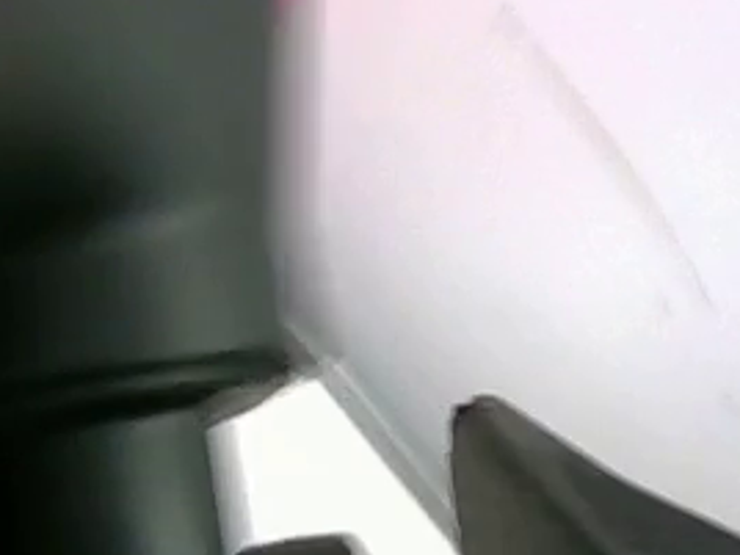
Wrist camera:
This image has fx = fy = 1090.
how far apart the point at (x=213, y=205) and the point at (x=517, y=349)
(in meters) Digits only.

0.46

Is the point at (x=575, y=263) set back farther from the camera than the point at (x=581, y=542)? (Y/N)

Y

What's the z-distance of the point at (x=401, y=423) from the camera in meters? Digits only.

0.55

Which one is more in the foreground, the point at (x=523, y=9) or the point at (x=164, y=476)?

point at (x=164, y=476)

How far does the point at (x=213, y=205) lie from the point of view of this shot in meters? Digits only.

0.11

